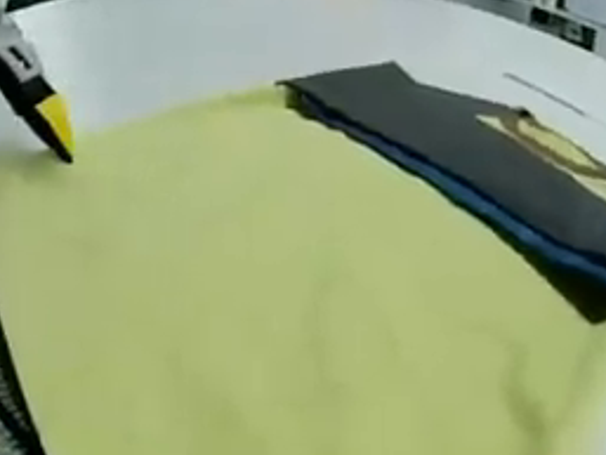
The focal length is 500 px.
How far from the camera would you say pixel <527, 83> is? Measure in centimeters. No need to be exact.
56
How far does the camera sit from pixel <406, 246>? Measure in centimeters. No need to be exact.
23
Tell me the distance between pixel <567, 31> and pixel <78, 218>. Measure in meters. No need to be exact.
3.09
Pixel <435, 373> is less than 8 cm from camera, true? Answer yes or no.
no
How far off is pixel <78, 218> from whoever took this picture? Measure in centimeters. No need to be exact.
25
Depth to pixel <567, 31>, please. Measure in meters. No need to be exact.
2.52
